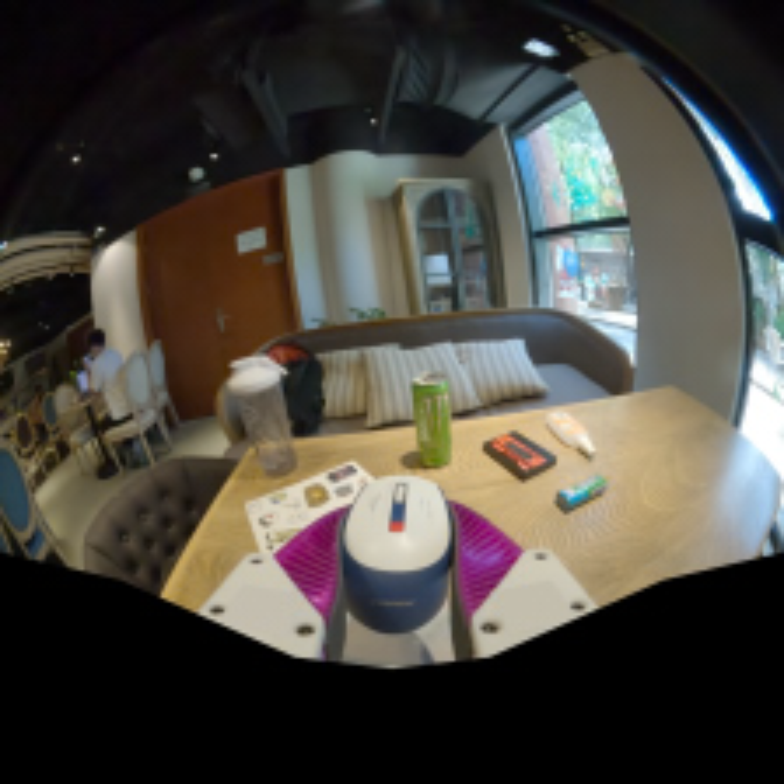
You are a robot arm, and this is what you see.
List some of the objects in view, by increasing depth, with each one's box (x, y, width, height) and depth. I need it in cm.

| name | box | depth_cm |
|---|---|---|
| blue and green battery | [556, 476, 53, 35] | 35.2 |
| white sticker sheet | [245, 462, 129, 91] | 41.6 |
| green can | [413, 371, 39, 95] | 45.8 |
| black and red cassette | [483, 430, 73, 50] | 48.0 |
| white plastic bottle | [546, 410, 49, 48] | 52.9 |
| striped pillow | [455, 340, 95, 66] | 127.2 |
| striped pillow | [364, 343, 119, 84] | 130.1 |
| brown sofa | [217, 308, 417, 150] | 132.6 |
| striped pillow | [315, 350, 53, 66] | 137.4 |
| black backpack | [284, 354, 42, 84] | 137.8 |
| glass door cabinet | [399, 182, 105, 130] | 242.0 |

